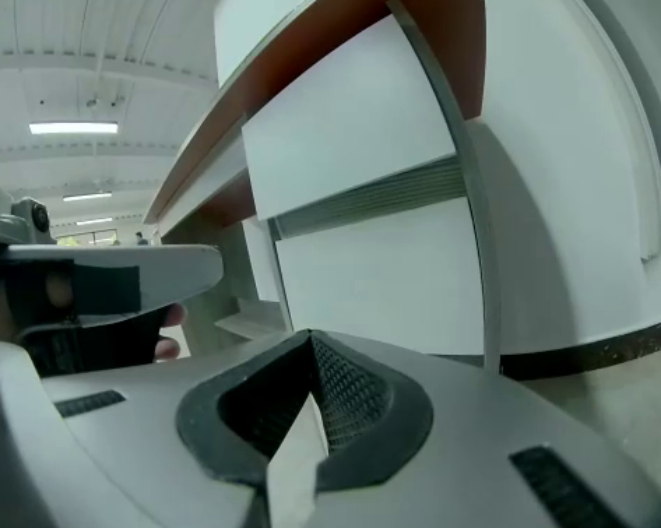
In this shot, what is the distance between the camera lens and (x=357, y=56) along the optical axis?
0.113 meters

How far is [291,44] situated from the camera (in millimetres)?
127

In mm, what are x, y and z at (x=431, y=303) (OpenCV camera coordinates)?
(77, 32, 157)

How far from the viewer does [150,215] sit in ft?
1.683

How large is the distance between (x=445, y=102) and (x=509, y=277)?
1.557 ft

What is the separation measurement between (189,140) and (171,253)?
0.266 metres

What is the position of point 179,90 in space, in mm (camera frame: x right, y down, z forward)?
(-1889, -2132, 1714)

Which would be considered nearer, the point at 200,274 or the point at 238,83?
the point at 200,274

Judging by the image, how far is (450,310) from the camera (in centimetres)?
14.9

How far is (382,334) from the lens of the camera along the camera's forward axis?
0.189 meters

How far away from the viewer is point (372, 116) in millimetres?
124

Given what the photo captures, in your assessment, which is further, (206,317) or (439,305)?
(206,317)

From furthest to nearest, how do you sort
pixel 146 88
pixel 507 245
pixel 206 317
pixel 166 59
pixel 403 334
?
pixel 146 88 → pixel 166 59 → pixel 206 317 → pixel 507 245 → pixel 403 334

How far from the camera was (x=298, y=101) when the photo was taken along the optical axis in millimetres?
152

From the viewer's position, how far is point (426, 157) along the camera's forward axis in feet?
0.374

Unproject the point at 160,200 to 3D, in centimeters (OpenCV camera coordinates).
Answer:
(-43.8, -15.1, 42.8)

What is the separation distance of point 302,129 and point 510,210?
478mm

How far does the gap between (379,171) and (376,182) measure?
0.026 meters

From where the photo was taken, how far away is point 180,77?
1.528 meters

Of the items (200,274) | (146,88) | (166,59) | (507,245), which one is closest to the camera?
(200,274)

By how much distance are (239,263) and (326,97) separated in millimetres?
794

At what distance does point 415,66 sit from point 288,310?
0.866 ft

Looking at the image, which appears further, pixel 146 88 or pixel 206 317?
pixel 146 88
